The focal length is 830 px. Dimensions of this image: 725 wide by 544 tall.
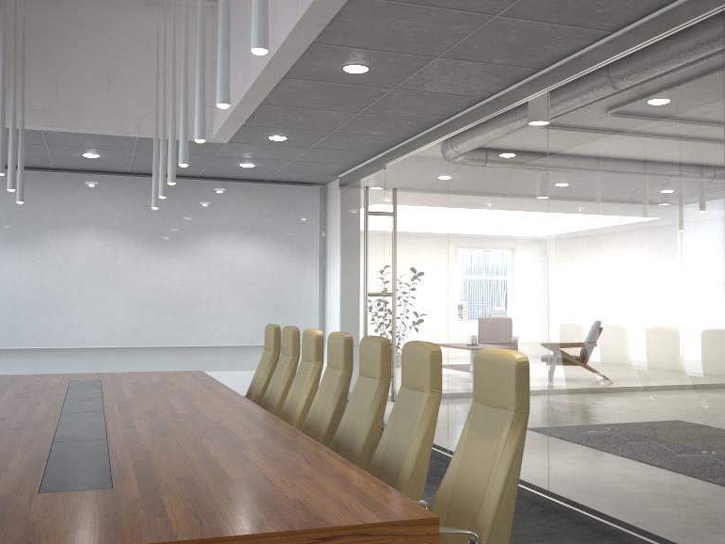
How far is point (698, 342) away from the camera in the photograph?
4930 mm

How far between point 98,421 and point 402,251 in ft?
17.3

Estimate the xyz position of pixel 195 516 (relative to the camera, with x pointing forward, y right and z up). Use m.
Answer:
(2.82, -0.56, -0.82)

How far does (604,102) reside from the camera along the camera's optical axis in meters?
5.92

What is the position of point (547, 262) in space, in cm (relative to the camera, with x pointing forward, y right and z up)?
(663, 149, 8)

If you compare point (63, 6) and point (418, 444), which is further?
point (63, 6)

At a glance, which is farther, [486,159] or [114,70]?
[114,70]

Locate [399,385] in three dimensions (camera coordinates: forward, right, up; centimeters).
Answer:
(985, 44, -134)

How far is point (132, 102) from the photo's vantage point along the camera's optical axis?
9392 millimetres

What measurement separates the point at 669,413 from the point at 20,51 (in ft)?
24.7

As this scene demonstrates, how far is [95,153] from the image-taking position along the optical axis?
10.8m

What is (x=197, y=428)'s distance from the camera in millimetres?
4794

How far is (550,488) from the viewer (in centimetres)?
653

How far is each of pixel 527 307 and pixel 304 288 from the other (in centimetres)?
648

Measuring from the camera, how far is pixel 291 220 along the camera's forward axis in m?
13.0

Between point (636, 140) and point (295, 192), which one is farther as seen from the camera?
point (295, 192)

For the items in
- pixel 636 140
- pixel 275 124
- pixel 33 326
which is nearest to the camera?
pixel 636 140

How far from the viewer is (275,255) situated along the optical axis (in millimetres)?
12866

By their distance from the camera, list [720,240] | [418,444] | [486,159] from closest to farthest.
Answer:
1. [418,444]
2. [720,240]
3. [486,159]

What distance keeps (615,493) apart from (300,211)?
818cm

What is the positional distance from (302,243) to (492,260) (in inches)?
230

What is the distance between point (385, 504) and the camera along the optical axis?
2.98m

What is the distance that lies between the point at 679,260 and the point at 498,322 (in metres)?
2.50
